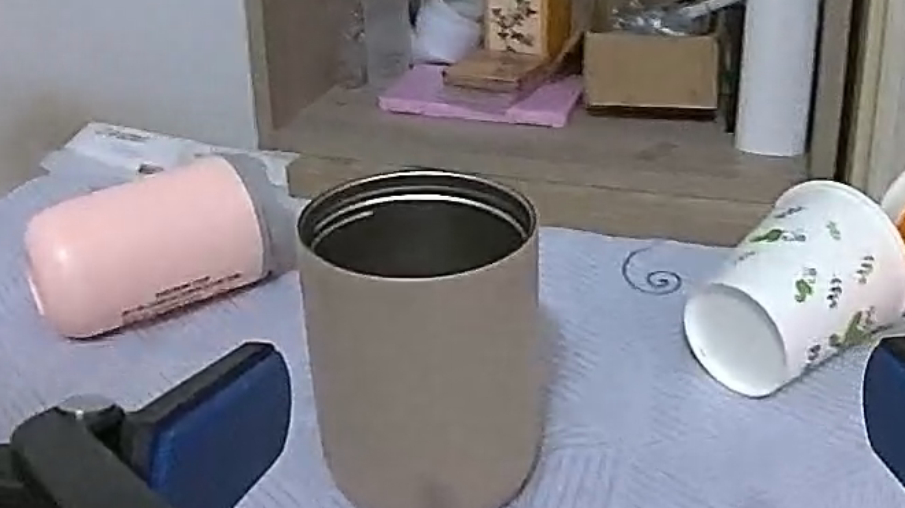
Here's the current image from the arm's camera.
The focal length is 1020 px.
**Question:** Suppose the robot wants the white floral paper cup near [817, 278] dead centre in its view. Should it rotate the camera right or left?
**Answer:** right

**Question:** Right or left: which direction should I push the white floral paper cup near [817, 278] to widen its gap from the photo's centre line?
**Answer:** right

